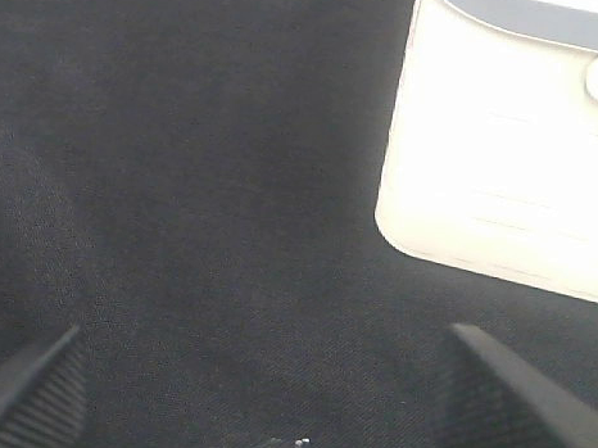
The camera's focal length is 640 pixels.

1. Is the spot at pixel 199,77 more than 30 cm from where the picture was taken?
yes
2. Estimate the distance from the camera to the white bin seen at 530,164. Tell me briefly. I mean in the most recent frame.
Looks like 33.4 cm.
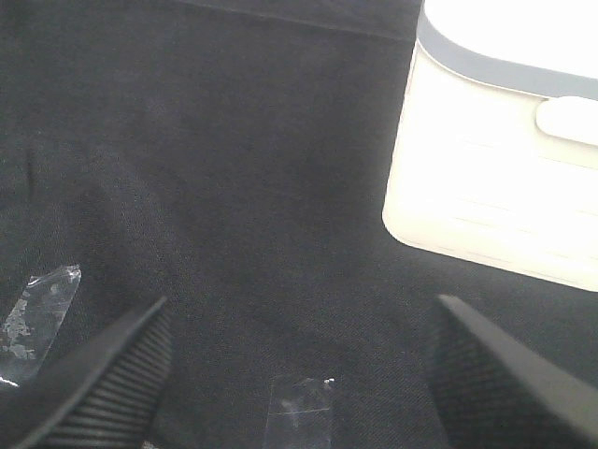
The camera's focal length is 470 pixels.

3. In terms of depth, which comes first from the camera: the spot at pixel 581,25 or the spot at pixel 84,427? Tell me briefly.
The spot at pixel 84,427.
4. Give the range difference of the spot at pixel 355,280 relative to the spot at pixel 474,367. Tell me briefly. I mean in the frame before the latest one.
The spot at pixel 355,280 is farther by 30.1 cm.
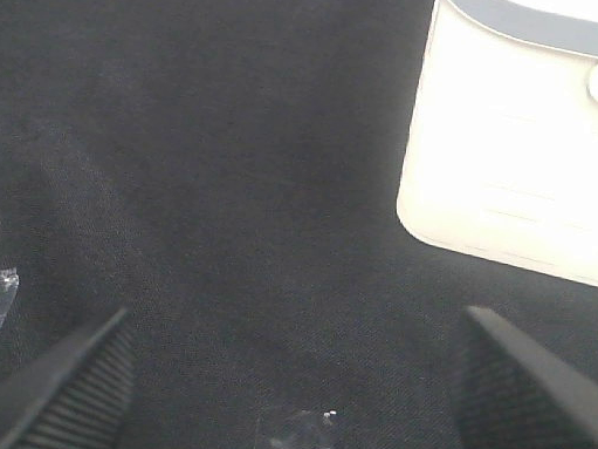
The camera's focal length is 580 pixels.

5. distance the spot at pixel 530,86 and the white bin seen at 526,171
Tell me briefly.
Looks like 6.2 cm.
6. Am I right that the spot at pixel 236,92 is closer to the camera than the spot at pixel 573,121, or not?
no
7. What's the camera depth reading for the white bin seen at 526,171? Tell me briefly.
About 33.6 cm.
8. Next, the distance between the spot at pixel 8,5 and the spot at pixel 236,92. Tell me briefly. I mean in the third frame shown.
Straight line: 23.5 cm.
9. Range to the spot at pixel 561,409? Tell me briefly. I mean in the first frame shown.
I'd say 9.0 cm.
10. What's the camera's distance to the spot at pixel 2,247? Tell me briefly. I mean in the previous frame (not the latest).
Maybe 38.0 cm.
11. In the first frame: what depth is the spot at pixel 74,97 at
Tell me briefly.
Somewhere near 47.1 cm.
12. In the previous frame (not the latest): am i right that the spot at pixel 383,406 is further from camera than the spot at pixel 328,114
no
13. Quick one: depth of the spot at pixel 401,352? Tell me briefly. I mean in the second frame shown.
35.4 cm.
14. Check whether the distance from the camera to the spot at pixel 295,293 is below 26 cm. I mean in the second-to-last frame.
no
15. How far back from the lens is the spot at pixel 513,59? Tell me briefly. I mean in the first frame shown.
28.8 cm or so.
